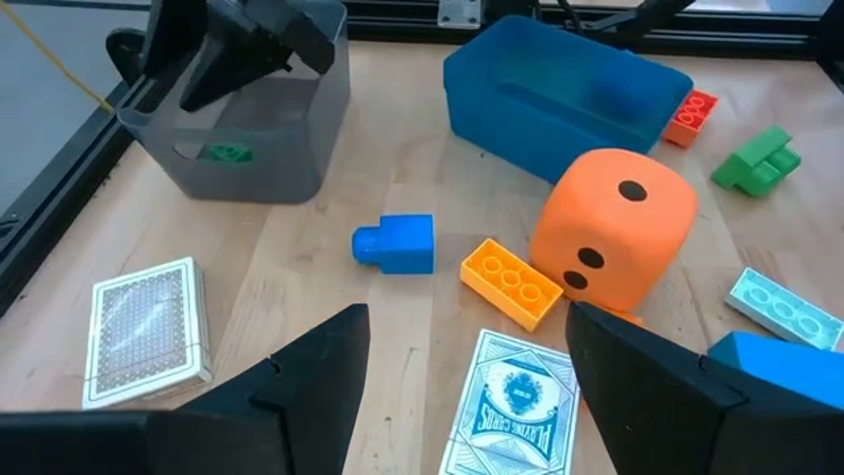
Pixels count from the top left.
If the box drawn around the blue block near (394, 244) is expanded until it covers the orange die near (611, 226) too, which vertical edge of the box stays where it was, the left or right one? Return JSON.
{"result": "left"}

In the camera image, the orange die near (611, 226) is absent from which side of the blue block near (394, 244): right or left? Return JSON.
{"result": "left"}

